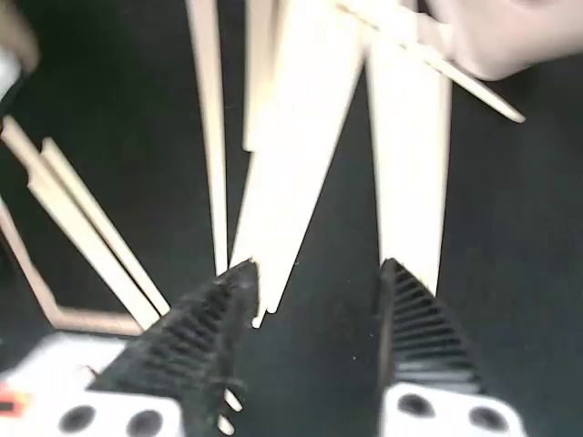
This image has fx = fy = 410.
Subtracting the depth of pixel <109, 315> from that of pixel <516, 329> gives 46 mm.
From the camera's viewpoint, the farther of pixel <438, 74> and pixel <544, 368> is pixel <544, 368>.
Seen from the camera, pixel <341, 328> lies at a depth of 275 mm.
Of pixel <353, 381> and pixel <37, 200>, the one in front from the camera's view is pixel <37, 200>.
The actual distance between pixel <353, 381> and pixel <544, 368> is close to 141 mm.
